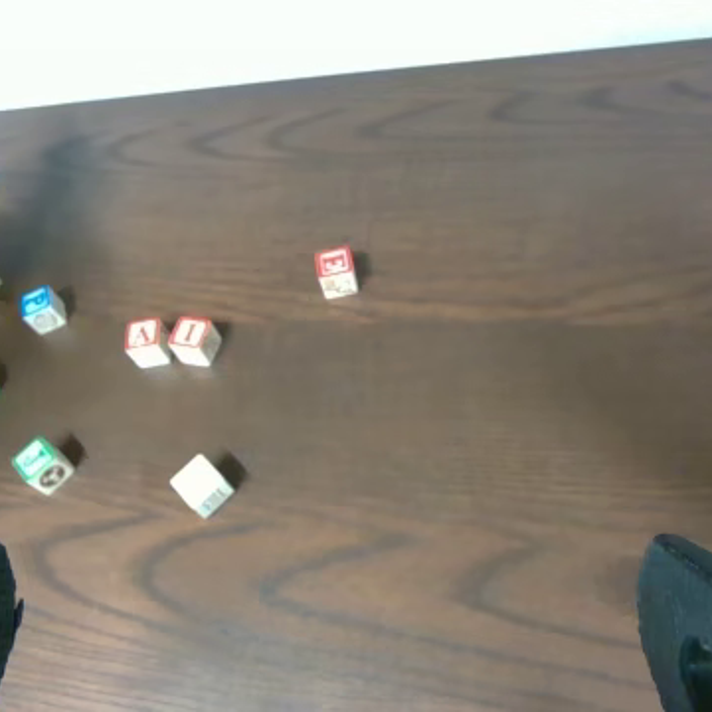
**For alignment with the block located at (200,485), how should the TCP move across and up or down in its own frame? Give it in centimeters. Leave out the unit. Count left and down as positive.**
[+8.7, +21.4]

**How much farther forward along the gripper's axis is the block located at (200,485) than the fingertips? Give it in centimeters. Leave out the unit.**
31.7

